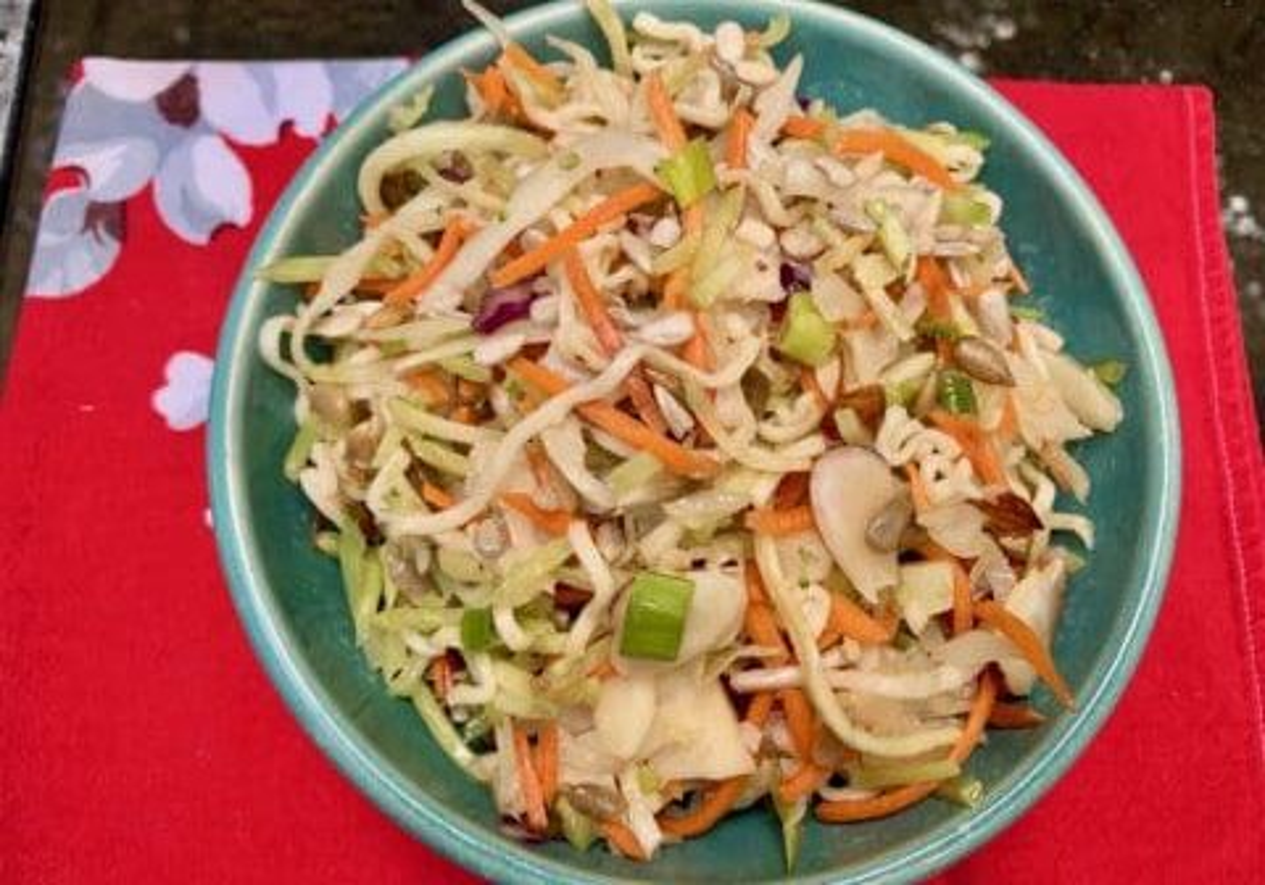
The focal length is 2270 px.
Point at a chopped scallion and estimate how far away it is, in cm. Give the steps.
Position in the image: (654, 617)
Edge pixels: (644, 657), (668, 575)
Span in pixels = sqrt((668 - 644)**2 + (657 - 575)**2) = 85 px
Actual span ~ 1.7 cm
Depth = focal length * actual span / span in pixels = 2270 * 1.7 / 85 = 45.4 cm
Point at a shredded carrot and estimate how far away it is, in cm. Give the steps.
Position in the image: (620, 425)
Edge pixels: (512, 362), (710, 475)
Span in pixels = sqrt((710 - 512)**2 + (475 - 362)**2) = 228 px
Actual span ~ 4.6 cm
Depth = focal length * actual span / span in pixels = 2270 * 4.6 / 228 = 45.8 cm
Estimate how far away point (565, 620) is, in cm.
47.2
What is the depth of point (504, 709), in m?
0.47
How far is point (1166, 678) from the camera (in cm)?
55.4
